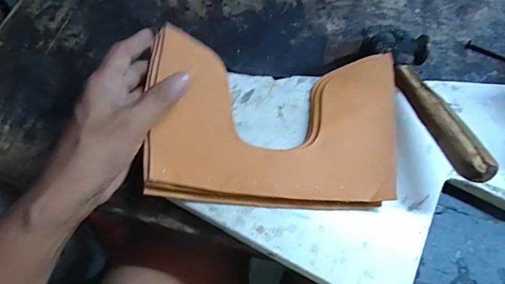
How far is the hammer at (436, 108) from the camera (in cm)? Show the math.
Edges: (379, 33), (495, 175)
Physical size across the view ≈ 15.8 cm
Apparent size = √((495 - 379)² + (175 - 33)²) = 183 px
Focal length ≈ 370 px
Distance from the camera = focal length × physical size / apparent size = 370 × 15.8 / 183 = 31.9 cm
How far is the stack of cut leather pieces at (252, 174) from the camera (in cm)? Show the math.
Edges: (143, 142), (395, 142)
Physical size across the view ≈ 21.0 cm
Apparent size = 395 - 143 = 252 px
Distance from the camera = focal length × physical size / apparent size = 370 × 21.0 / 252 = 30.8 cm
